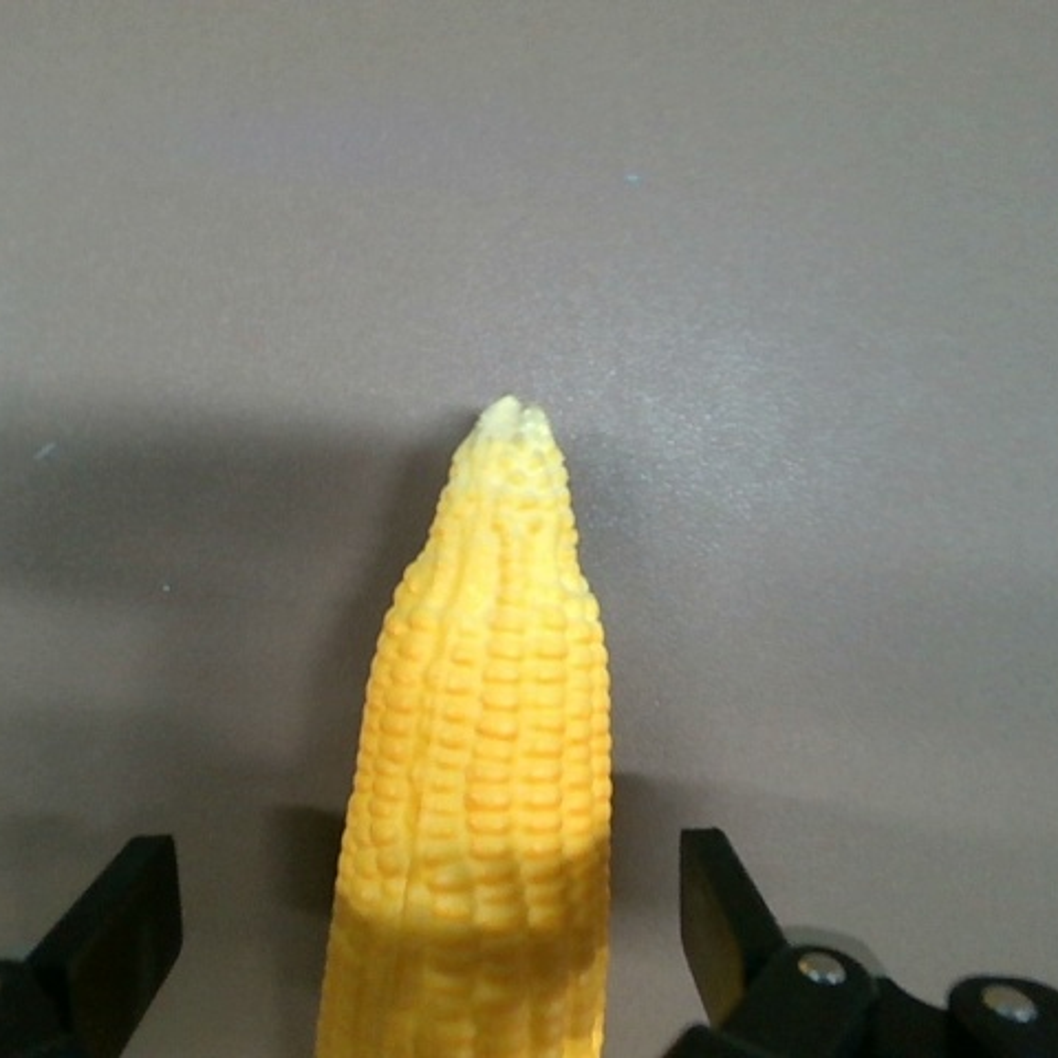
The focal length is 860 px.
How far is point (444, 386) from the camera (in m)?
0.158
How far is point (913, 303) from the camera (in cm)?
16.1
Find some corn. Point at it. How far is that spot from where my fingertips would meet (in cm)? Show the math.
Where the fingertips would meet: at (432, 843), depth ≈ 16.4 cm
Corn: at (470, 920), depth ≈ 12.8 cm
Forward = object depth − fingertip depth = 12.8 − 16.4 = -3.6 cm
Right of the fingertips ≈ 0.8 cm
Down from the fingertips ≈ -0.1 cm
Total distance = √(forward² + right² + down²) = √((-3.6)² + 0.8² + (-0.1)²) = 3.7 cm
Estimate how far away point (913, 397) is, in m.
0.162
